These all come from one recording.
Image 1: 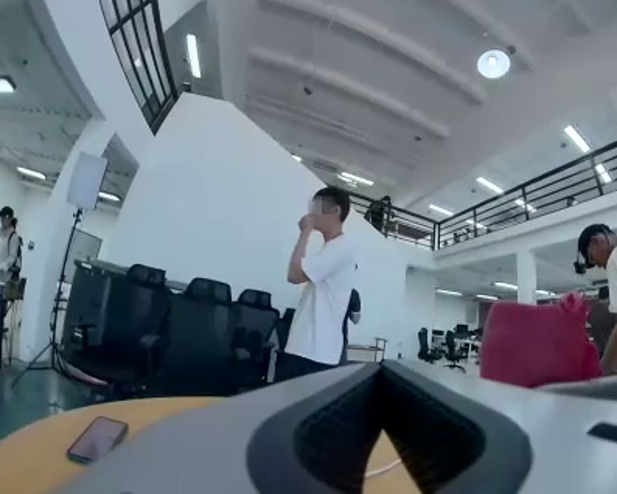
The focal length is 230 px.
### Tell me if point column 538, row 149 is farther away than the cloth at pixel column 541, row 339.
Yes

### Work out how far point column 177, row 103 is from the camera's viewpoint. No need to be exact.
3.2 meters

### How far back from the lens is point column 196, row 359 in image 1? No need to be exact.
1.7 meters

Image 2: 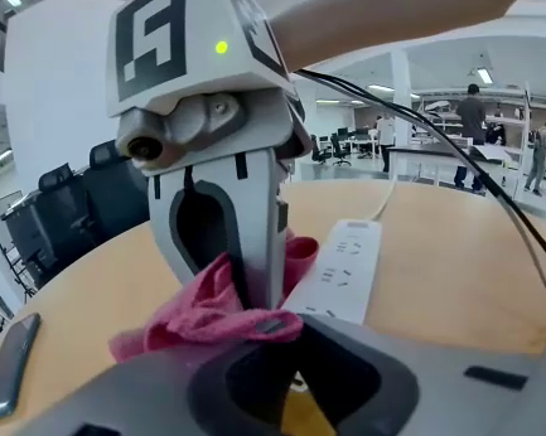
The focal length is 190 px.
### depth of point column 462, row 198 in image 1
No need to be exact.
7.1 meters

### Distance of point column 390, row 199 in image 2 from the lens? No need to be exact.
0.4 meters

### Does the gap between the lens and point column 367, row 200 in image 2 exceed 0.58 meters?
No

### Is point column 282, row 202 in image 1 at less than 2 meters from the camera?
No

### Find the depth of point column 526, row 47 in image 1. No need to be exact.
2.4 meters

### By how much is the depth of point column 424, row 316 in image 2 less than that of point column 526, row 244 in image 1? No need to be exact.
2.7 meters

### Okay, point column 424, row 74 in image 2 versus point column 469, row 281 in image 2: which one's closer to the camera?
Point column 469, row 281 in image 2

